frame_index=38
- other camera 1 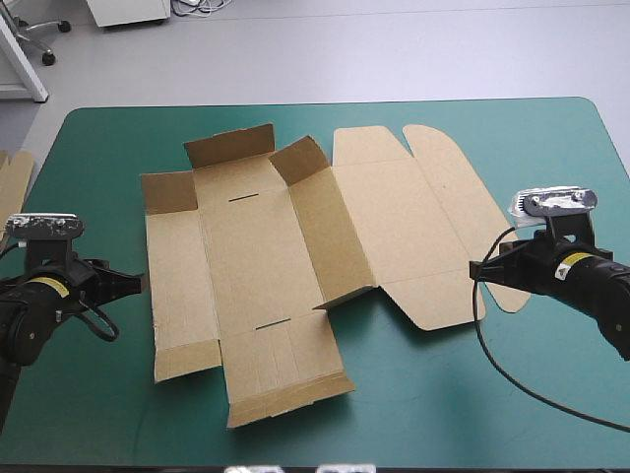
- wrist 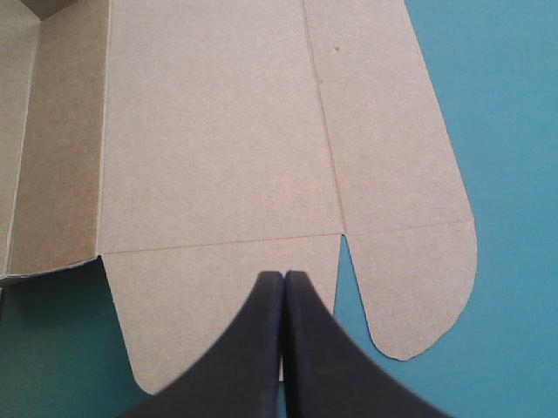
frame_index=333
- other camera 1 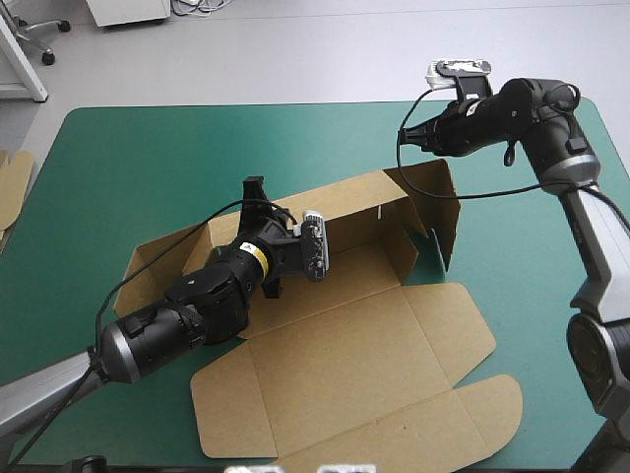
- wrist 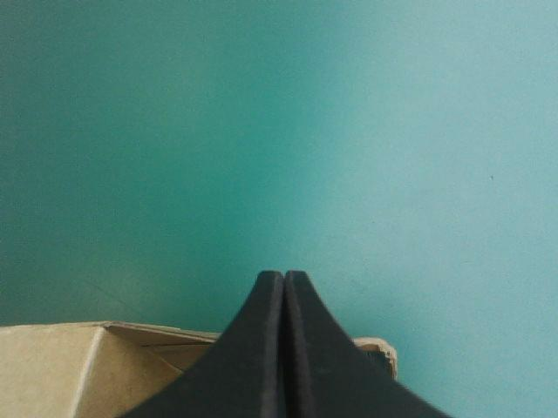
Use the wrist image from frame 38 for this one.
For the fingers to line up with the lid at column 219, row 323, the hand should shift 4.1 centimeters to the left.
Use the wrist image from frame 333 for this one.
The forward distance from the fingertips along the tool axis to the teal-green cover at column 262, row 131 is 26.6 centimeters.
